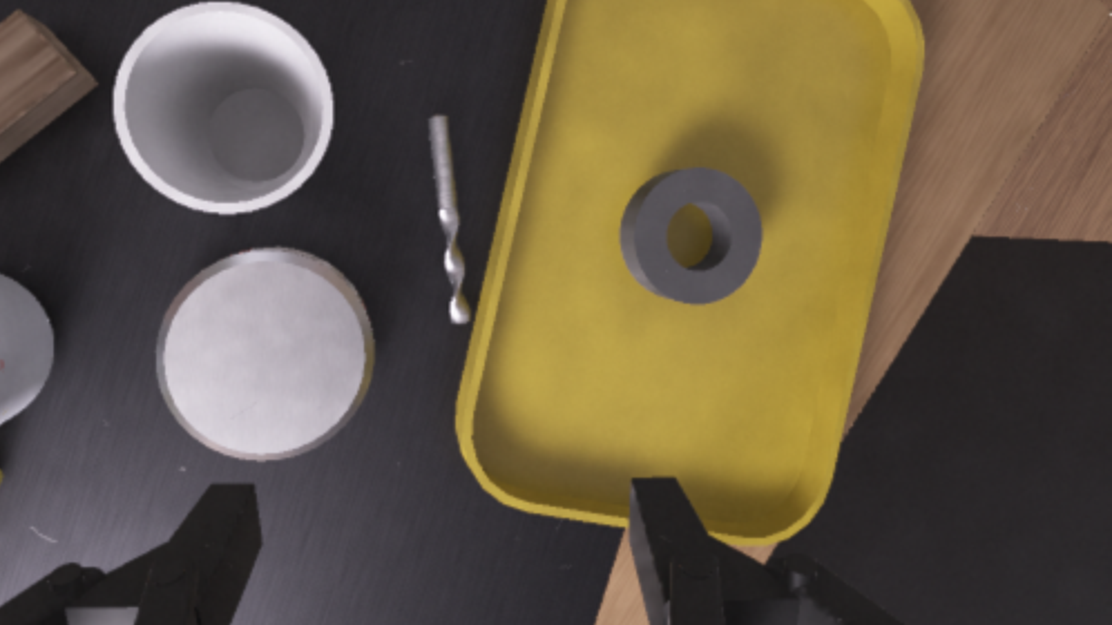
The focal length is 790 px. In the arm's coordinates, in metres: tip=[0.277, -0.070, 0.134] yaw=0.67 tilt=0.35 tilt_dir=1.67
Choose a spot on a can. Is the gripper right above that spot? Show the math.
Can: at (266, 353)
Where the gripper would land: (380, 328)
Error right in the picture ≈ -0.047 m
Error up in the picture ≈ -0.003 m
Picture right, in the arm's axes = (cos(yaw), sin(yaw)) = (cos(0.67), sin(0.67)) = (0.784, 0.621)
Picture up, in the arm's axes = (-sin(yaw), cos(yaw)) = (-0.621, 0.784)
Move = error right × picture right + error up × picture up = -0.047 × (0.784, 0.621) + (-0.003) × (-0.621, 0.784) = (-0.035, -0.032) m
New position = tip + move = (0.277, -0.070) + (-0.035, -0.032) = (0.242, -0.102) m
Distance to move = √((-0.035)² + (-0.032)²) = 0.047 m
Lined up (within 0.02 m)? 0.047 ≥ 0.02, so no
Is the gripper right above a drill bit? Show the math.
Drill bit: at (447, 210)
Where the gripper would land: (380, 328)
Error right in the picture ≈ 0.031 m
Error up in the picture ≈ 0.052 m
Picture right, in the arm's axes = (cos(yaw), sin(yaw)) = (cos(0.67), sin(0.67)) = (0.784, 0.621)
Picture up, in the arm's axes = (-sin(yaw), cos(yaw)) = (-0.621, 0.784)
Move = error right × picture right + error up × picture up = 0.031 × (0.784, 0.621) + 0.052 × (-0.621, 0.784) = (-0.008, 0.060) m
New position = tip + move = (0.277, -0.070) + (-0.008, 0.060) = (0.269, -0.010) m
Distance to move = √((-0.008)² + 0.060²) = 0.061 m
Lined up (within 0.02 m)? 0.061 ≥ 0.02, so no
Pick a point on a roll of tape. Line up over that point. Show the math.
Roll of tape: at (724, 246)
Where the gripper would land: (380, 328)
Error right in the picture ≈ 0.159 m
Error up in the picture ≈ 0.033 m
Picture right, in the arm's axes = (cos(yaw), sin(yaw)) = (cos(0.67), sin(0.67)) = (0.784, 0.621)
Picture up, in the arm's axes = (-sin(yaw), cos(yaw)) = (-0.621, 0.784)
Move = error right × picture right + error up × picture up = 0.159 × (0.784, 0.621) + 0.033 × (-0.621, 0.784) = (0.104, 0.125) m
New position = tip + move = (0.277, -0.070) + (0.104, 0.125) = (0.381, 0.055) m
Distance to move = √(0.104² + 0.125²) = 0.163 m
Already lined up (within 0.02 m)? 0.163 ≥ 0.02, so no
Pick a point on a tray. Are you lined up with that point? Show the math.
Tray: at (637, 108)
Where the gripper would land: (380, 328)
Error right in the picture ≈ 0.122 m
Error up in the picture ≈ 0.098 m
Picture right, in the arm's axes = (cos(yaw), sin(yaw)) = (cos(0.67), sin(0.67)) = (0.784, 0.621)
Picture up, in the arm's axes = (-sin(yaw), cos(yaw)) = (-0.621, 0.784)
Move = error right × picture right + error up × picture up = 0.122 × (0.784, 0.621) + 0.098 × (-0.621, 0.784) = (0.035, 0.153) m
New position = tip + move = (0.277, -0.070) + (0.035, 0.153) = (0.312, 0.083) m
Distance to move = √(0.035² + 0.153²) = 0.157 m
Lined up (within 0.02 m)? 0.157 ≥ 0.02, so no
